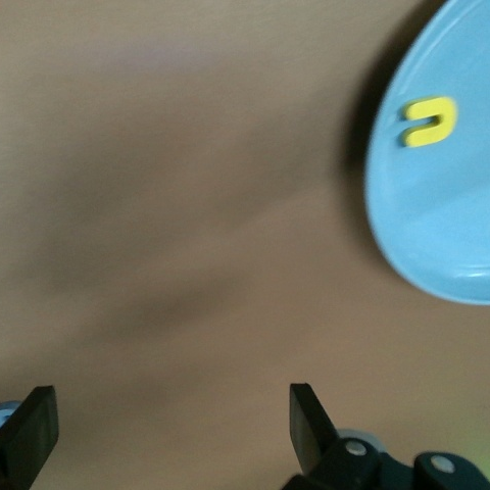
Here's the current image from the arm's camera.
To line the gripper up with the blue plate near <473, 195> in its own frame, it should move 173mm to the right and 82mm up.
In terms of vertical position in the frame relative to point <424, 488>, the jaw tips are further up.
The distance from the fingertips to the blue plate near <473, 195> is 205mm.
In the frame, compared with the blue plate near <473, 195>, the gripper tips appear lower.
